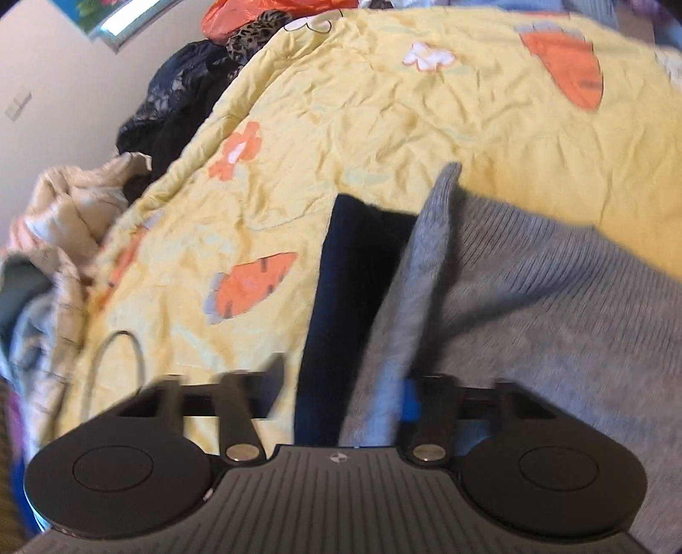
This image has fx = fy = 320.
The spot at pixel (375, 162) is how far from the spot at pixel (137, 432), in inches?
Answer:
Around 10.0in.
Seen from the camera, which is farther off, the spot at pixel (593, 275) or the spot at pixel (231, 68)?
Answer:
The spot at pixel (231, 68).
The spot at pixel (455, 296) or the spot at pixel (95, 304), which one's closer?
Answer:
The spot at pixel (455, 296).
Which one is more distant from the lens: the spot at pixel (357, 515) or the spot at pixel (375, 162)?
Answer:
The spot at pixel (375, 162).
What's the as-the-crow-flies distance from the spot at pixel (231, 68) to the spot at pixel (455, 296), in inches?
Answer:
Around 23.0in.
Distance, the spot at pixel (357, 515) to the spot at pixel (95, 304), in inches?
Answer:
Around 21.9in.
